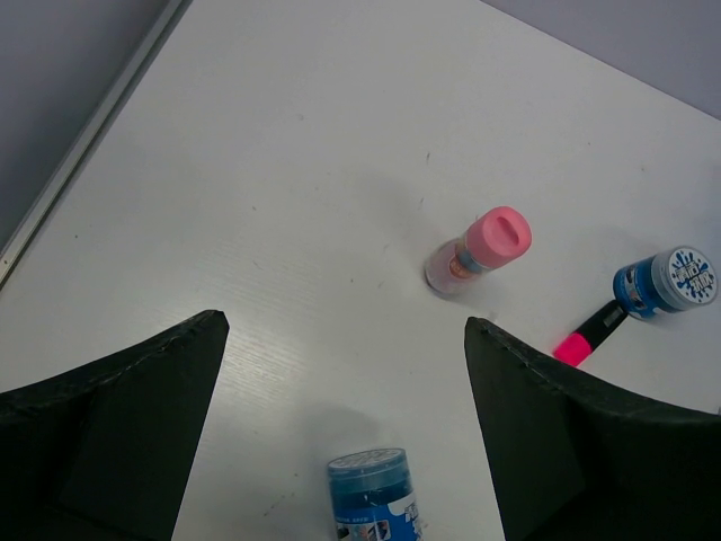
which is nearer, the spot at pixel 125,210 or the spot at pixel 539,46

the spot at pixel 125,210

Between the pink-capped bottle near 479,248 and the spot at pixel 231,335, how far is it in cm?

around 21.8 cm

What is the distance between the camera and the spot at pixel 603,281 in cm?

around 49.3 cm

